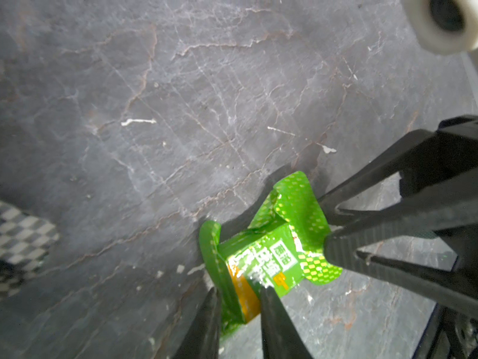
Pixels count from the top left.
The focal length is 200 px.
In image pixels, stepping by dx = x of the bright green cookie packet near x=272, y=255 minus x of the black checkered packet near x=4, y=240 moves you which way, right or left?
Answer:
Right.
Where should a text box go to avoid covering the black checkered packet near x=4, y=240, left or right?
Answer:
Right.
